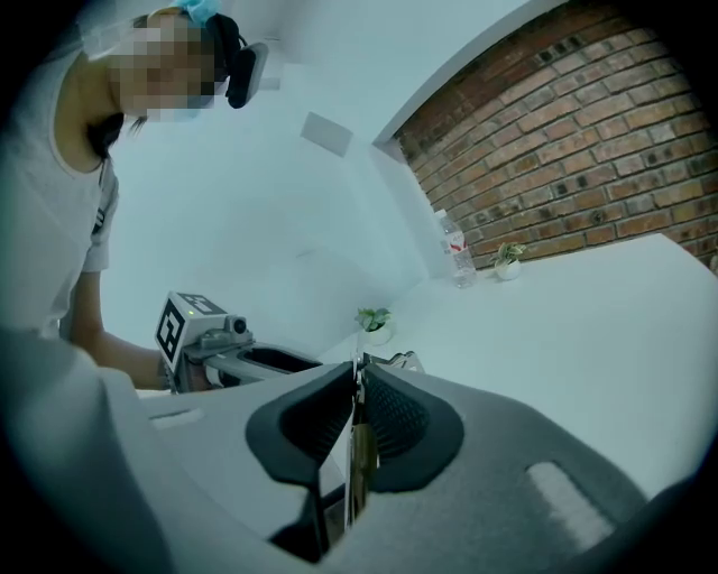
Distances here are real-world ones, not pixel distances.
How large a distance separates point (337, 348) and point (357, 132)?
0.851 metres

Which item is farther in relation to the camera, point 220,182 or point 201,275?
point 220,182

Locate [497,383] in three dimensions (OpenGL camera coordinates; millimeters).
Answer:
(168, -122, -151)

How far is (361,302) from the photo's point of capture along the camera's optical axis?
25.51 inches

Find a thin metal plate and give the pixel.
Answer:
[357,444]

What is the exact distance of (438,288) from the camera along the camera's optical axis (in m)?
0.529

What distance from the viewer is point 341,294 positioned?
61.8 centimetres

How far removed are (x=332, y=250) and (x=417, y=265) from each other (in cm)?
34.9

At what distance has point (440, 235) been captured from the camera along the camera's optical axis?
433 mm

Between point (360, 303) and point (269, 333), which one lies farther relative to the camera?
point (360, 303)

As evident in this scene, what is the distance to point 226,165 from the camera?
1.583 ft

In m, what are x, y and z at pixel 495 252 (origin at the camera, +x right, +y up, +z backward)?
(0.550, 0.120, -0.564)

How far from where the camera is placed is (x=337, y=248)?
63.8 cm

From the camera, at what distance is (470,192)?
0.542 metres

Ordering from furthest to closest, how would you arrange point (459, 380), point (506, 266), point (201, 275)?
point (201, 275) > point (506, 266) > point (459, 380)

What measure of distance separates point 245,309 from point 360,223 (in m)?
0.548

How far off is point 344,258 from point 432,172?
534mm

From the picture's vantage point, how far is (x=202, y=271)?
16.79 inches
